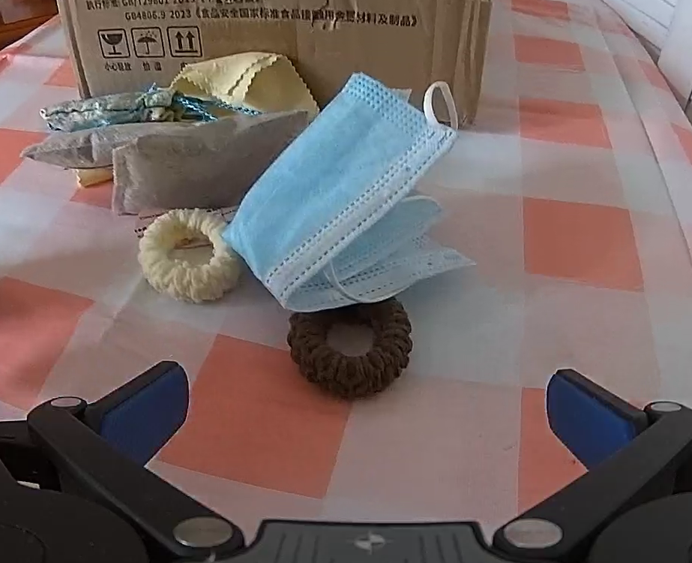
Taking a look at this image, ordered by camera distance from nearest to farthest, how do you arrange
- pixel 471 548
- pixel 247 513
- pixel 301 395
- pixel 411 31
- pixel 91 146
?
pixel 471 548, pixel 247 513, pixel 301 395, pixel 91 146, pixel 411 31

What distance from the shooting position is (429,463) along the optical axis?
0.167 m

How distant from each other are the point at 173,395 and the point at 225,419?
0.056 m

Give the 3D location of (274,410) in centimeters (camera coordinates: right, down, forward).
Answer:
(-2.4, 4.3, 18.2)

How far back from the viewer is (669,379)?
0.187 metres

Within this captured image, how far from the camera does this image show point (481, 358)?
197mm

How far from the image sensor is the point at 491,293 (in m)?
0.219

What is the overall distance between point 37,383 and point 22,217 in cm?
10.9

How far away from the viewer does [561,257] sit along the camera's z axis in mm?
233

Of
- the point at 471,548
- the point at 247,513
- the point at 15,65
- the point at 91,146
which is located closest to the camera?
the point at 471,548

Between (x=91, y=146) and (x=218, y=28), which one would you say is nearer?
(x=91, y=146)

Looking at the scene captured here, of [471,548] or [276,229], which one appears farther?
[276,229]

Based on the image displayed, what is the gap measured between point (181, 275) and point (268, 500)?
0.301 ft

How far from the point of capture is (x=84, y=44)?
29.3 cm

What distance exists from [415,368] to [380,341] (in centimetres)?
1.9

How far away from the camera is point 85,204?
0.257 m

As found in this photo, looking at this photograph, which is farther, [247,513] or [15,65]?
[15,65]

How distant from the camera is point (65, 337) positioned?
0.650ft

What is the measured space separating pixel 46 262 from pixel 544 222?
0.757 ft

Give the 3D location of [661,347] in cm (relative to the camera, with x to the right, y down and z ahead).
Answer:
(12.5, 2.8, 19.7)

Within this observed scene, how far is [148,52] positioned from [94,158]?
99 millimetres

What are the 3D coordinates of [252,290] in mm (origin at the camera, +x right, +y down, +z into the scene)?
(-37, 4, 220)

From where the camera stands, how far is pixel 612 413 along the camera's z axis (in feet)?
0.324
